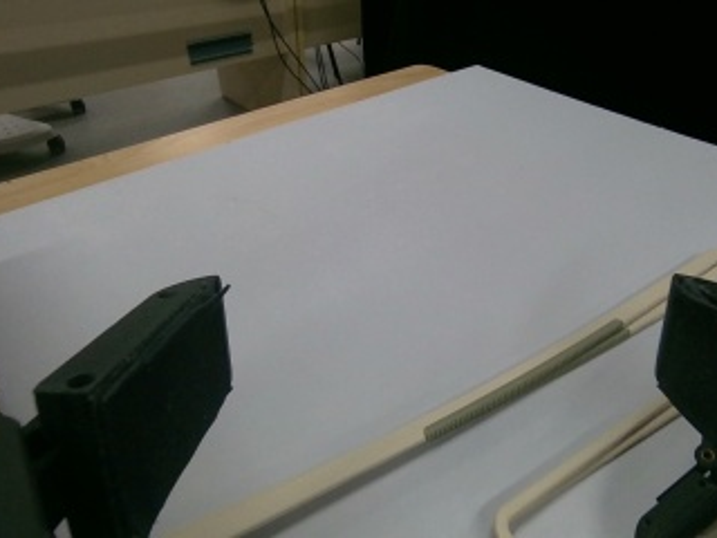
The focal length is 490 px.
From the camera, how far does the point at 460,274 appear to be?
336mm

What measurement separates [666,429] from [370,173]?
303 millimetres

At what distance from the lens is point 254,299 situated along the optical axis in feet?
1.047

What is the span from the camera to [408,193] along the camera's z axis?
0.419 metres

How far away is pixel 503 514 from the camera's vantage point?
20.9 cm

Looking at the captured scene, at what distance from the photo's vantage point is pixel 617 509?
211mm

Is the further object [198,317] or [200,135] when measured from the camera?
[200,135]

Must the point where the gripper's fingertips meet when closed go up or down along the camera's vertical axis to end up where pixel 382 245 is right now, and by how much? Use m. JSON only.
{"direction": "up", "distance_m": 0.025}

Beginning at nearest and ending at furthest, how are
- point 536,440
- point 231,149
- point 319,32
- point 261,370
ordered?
point 536,440 < point 261,370 < point 231,149 < point 319,32

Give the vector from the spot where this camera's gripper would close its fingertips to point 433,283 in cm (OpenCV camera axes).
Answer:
(3.4, 0.2, 21.7)

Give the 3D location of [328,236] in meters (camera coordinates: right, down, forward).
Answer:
(-0.022, -0.025, 0.372)

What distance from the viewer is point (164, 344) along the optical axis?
0.075 meters

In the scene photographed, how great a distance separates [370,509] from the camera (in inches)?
8.46

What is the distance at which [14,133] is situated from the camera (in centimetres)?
165.5

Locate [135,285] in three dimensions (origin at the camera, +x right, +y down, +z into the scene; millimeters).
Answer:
(-146, 11, 330)

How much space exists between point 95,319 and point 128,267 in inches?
1.91

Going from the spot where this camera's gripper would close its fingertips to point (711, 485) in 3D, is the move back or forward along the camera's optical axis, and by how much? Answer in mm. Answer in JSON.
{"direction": "forward", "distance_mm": 66}

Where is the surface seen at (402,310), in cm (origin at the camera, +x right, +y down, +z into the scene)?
(2.8, 2.6, 31.0)

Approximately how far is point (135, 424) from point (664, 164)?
0.525 m

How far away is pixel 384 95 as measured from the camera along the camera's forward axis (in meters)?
0.590

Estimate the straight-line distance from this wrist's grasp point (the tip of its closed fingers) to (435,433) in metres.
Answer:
0.150

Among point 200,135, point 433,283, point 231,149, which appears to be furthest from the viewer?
point 200,135

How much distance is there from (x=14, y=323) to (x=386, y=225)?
0.249 meters

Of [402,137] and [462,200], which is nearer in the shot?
[462,200]

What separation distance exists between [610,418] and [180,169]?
39.1 cm

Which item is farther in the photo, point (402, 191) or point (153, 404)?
point (402, 191)

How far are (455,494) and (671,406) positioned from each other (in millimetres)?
130
